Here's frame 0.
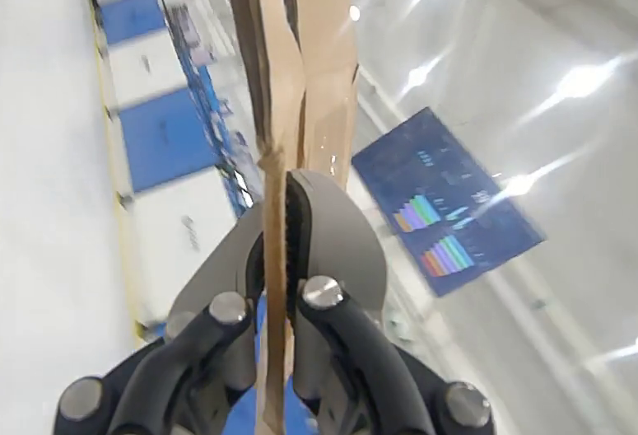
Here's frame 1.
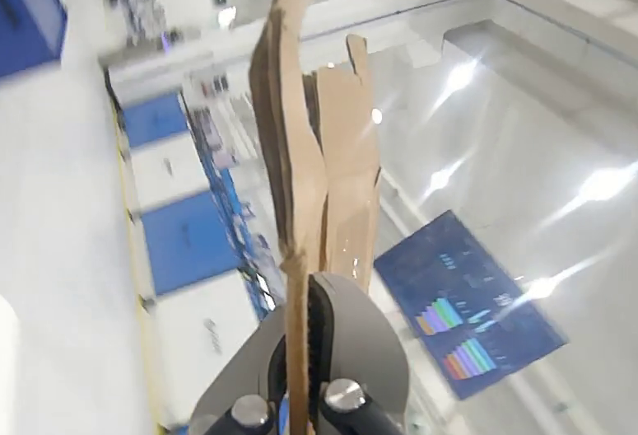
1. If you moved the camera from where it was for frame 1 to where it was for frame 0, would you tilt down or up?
Down.
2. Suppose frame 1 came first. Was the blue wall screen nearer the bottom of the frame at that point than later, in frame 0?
Yes.
